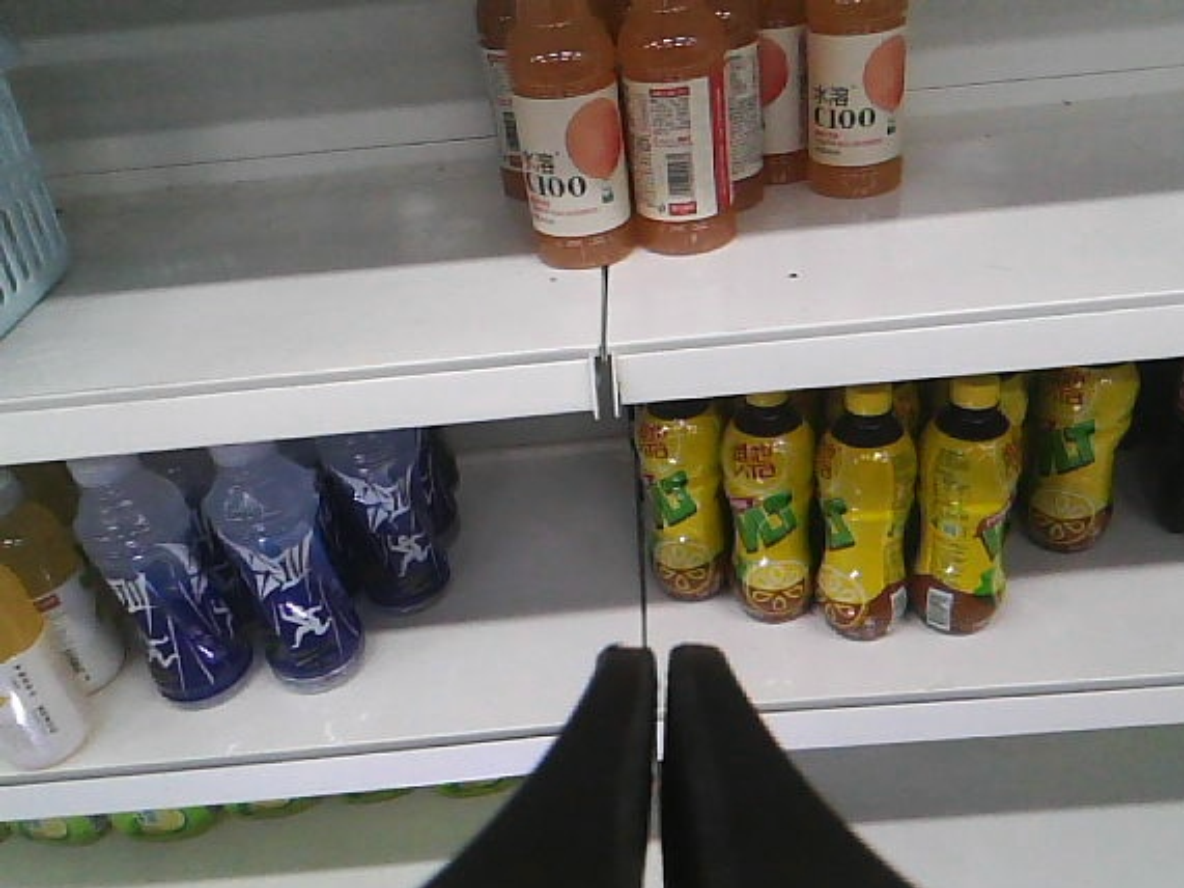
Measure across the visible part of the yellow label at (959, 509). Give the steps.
Real size ≈ 5.5 cm
Opposite edges: (921, 505), (1006, 515)
Size in pixels = √((1006 − 921)² + (515 − 505)²) = 86 px
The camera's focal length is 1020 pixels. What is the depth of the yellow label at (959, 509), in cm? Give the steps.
Distance = focal length × real size ÷ size in pixels = 1020 × 5.5 ÷ 86 = 65.2 cm
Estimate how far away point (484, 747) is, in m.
0.725
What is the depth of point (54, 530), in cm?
73.5
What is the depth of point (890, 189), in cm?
70.1
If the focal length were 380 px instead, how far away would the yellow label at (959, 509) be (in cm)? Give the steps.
Distance = focal length × real size ÷ size in pixels = 380 × 5.5 ÷ 86 = 24.3 cm
